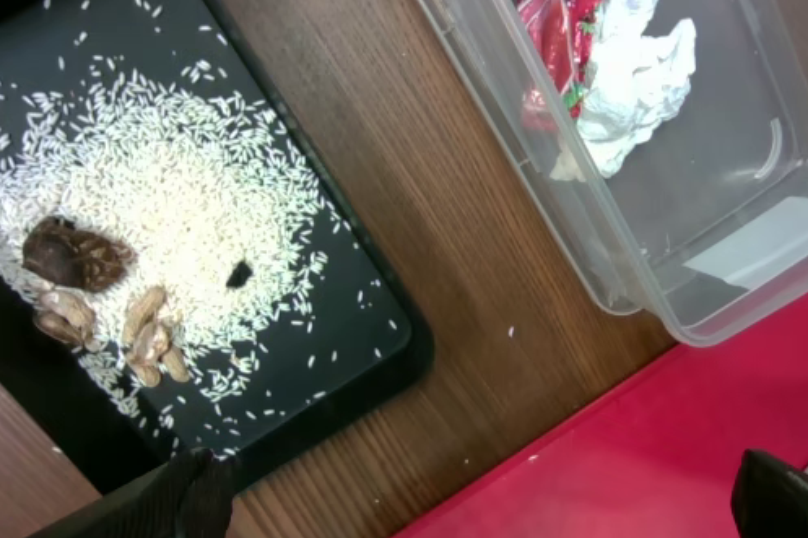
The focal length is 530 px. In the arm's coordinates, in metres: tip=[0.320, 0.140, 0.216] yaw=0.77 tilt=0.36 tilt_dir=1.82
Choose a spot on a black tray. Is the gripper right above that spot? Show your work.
Black tray: at (114, 446)
Where the gripper would land: (409, 294)
Gap right in the picture ≈ -0.166 m
Gap up in the picture ≈ -0.082 m
Picture right, in the arm's axes = (cos(yaw), sin(yaw)) = (cos(0.77), sin(0.77)) = (0.718, 0.696)
Picture up, in the arm's axes = (-sin(yaw), cos(yaw)) = (-0.696, 0.718)
Move = gap right · picture right + gap up · picture up = -0.166 · (0.718, 0.696) + (-0.082) · (-0.696, 0.718) = (-0.062, -0.174) m
Goal = tip + move = (0.320, 0.140) + (-0.062, -0.174) = (0.258, -0.034) m
Length of the move = √((-0.062)² + (-0.174)²) = 0.185 m
Lined up (within 0.02 m)? 0.185 ≥ 0.02, so no
